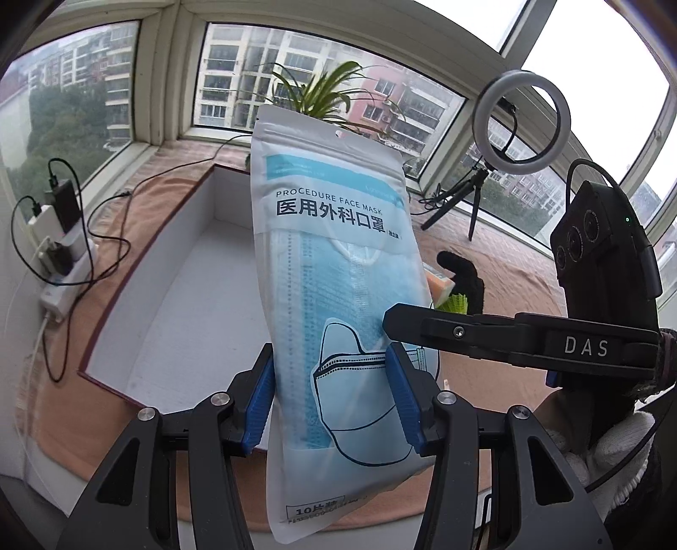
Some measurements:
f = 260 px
Compute the depth of pixel (172, 114) in camera coordinates. Reply in plain English.
I'd estimate 420 mm.
Compute the depth of pixel (451, 144) in camera coordinates. Reply in plain English.
I'd estimate 537 mm.
Compute the depth of pixel (496, 431) in camera coordinates. Reply in plain English.
I'd estimate 60 mm.
Compute the depth of pixel (189, 185) in camera coordinates. Reply in plain English.
I'd estimate 408 mm.
Compute the depth of pixel (513, 265) in camera coordinates. Reply in plain English.
I'd estimate 649 mm.
Compute the depth of pixel (323, 171) in camera coordinates. Reply in plain English.
I'd estimate 143 mm.
Need depth of pixel (481, 339) from the camera. Reply in plain English.
Approximately 88 mm.
Pixel (451, 144) is how far from pixel (323, 171)? Reply in plain English.
They're about 566 mm apart.
